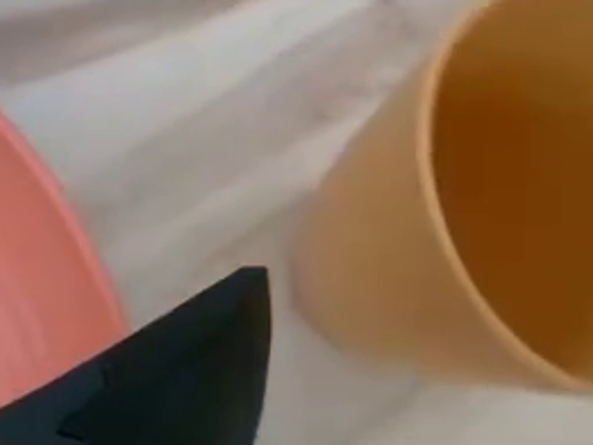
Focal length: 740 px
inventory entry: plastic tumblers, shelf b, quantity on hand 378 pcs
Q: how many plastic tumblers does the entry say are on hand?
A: 378 pcs
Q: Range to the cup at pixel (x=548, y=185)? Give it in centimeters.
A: 17.8 cm
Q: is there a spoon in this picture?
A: no, there's no spoon in view.
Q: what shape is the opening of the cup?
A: round
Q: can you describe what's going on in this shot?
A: a yellow-orange cup fills the right side, and part of a coral pink item with a curved edge shows on the left. a dark gripper tip pokes in from the bottom left. they're over a pale surface with grayish streaks, and the picture is a bit blurry.
